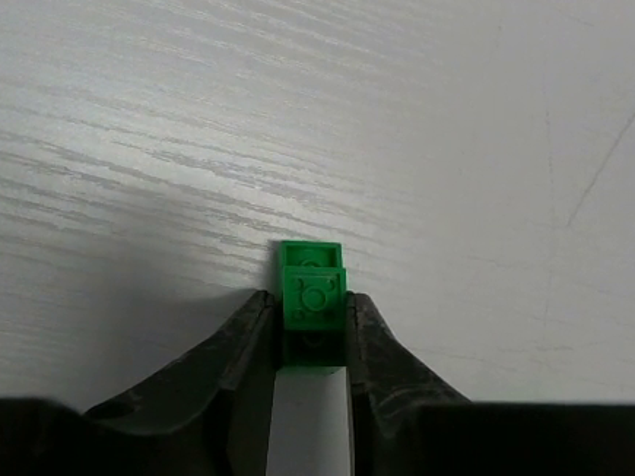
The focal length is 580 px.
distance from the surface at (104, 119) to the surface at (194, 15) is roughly 3.5 centimeters
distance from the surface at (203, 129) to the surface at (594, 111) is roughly 12.2 centimeters
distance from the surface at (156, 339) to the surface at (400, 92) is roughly 9.3 centimeters
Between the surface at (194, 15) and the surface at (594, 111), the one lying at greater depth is the surface at (594, 111).
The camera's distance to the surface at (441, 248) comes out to 16.4 centimeters.
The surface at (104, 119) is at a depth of 13.9 centimeters.
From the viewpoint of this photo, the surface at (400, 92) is 16.0 centimeters away.
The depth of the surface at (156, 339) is 14.3 centimeters.
